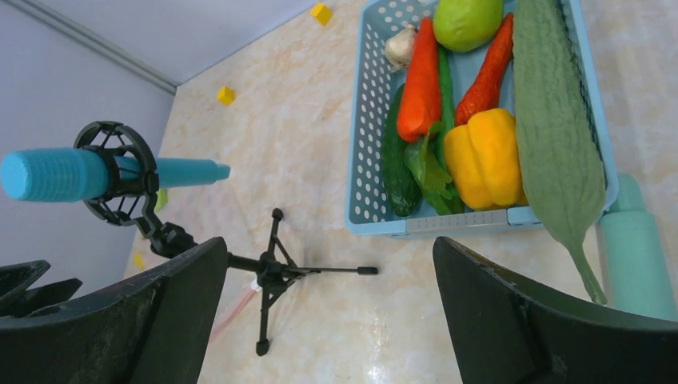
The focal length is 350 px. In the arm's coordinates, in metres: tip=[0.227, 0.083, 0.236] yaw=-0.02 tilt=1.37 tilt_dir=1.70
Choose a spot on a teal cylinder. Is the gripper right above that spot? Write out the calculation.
Teal cylinder: at (636, 256)
Going straight down, the gripper lands at: (482, 305)
Gap right in the image ≈ 0.118 m
Gap up in the image ≈ 0.018 m
Image right, in the arm's axes = (cos(yaw), sin(yaw)) = (cos(-0.02), sin(-0.02)) = (1.000, -0.020)
Image up, in the arm's axes = (-sin(yaw), cos(yaw)) = (0.020, 1.000)
Move = gap right × image right + gap up × image up = 0.118 × (1.000, -0.020) + 0.018 × (0.020, 1.000) = (0.118, 0.016) m
Target = tip + move = (0.227, 0.083) + (0.118, 0.016) = (0.345, 0.099) m
Length of the move = √(0.118² + 0.016²) = 0.119 m
Lined up (within 0.02 m)? 0.119 ≥ 0.02, so no
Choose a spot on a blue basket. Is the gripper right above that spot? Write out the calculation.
Blue basket: at (363, 144)
Going straight down, the gripper lands at: (482, 305)
Gap right in the image ≈ -0.073 m
Gap up in the image ≈ 0.164 m
Image right, in the arm's axes = (cos(yaw), sin(yaw)) = (cos(-0.02), sin(-0.02)) = (1.000, -0.020)
Image up, in the arm's axes = (-sin(yaw), cos(yaw)) = (0.020, 1.000)
Move = gap right × image right + gap up × image up = -0.073 × (1.000, -0.020) + 0.164 × (0.020, 1.000) = (-0.070, 0.165) m
Target = tip + move = (0.227, 0.083) + (-0.070, 0.165) = (0.157, 0.248) m
Length of the move = √((-0.070)² + 0.165²) = 0.179 m
Lined up (within 0.02 m)? 0.179 ≥ 0.02, so no
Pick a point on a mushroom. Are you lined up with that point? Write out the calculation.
Mushroom: at (396, 48)
Going straight down, the gripper lands at: (482, 305)
Gap right in the image ≈ -0.031 m
Gap up in the image ≈ 0.294 m
Image right, in the arm's axes = (cos(yaw), sin(yaw)) = (cos(-0.02), sin(-0.02)) = (1.000, -0.020)
Image up, in the arm's axes = (-sin(yaw), cos(yaw)) = (0.020, 1.000)
Move = gap right × image right + gap up × image up = -0.031 × (1.000, -0.020) + 0.294 × (0.020, 1.000) = (-0.025, 0.295) m
Target = tip + move = (0.227, 0.083) + (-0.025, 0.295) = (0.202, 0.378) m
Length of the move = √((-0.025)² + 0.295²) = 0.296 m
Lined up (within 0.02 m)? 0.296 ≥ 0.02, so no
